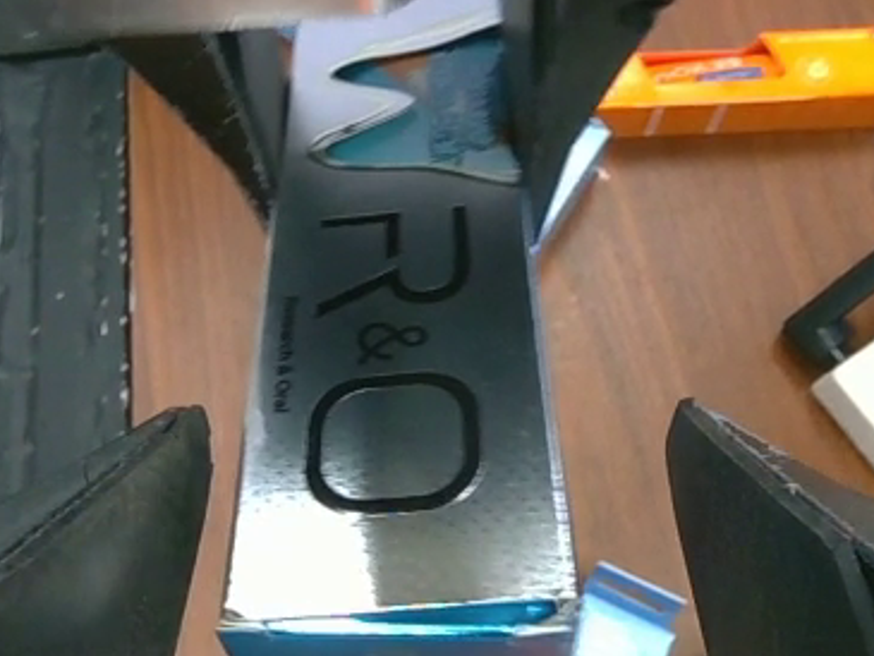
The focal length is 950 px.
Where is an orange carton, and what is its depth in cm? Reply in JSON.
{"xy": [762, 82], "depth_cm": 43.3}
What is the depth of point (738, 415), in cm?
40.9
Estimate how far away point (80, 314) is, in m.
0.425
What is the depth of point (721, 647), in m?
0.123
